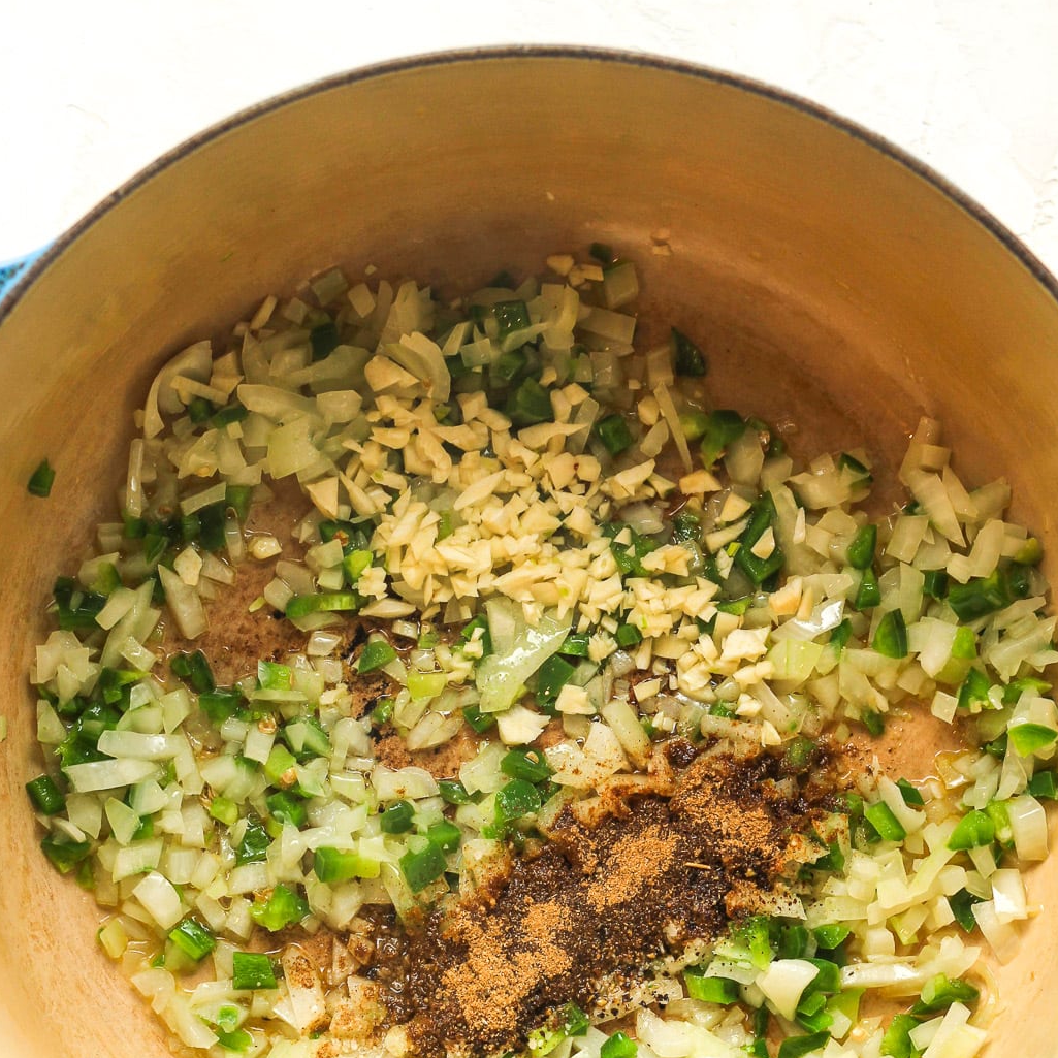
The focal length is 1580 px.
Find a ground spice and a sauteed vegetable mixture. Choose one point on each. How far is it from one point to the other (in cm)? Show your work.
Ground spice: at (607, 900), depth ≈ 32.9 cm
Sauteed vegetable mixture: at (549, 758), depth ≈ 34.1 cm
Offset in the image plane ≈ 3.2 cm
Depth offset = 34.1 - 32.9 = 1.2 cm
Total distance = sqrt(offset in the image plane^2 + depth offset^2) = sqrt(3.2^2 + 1.2^2) = 3.4 cm
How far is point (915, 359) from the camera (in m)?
0.339
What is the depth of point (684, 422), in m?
0.350
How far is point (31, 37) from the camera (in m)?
0.339
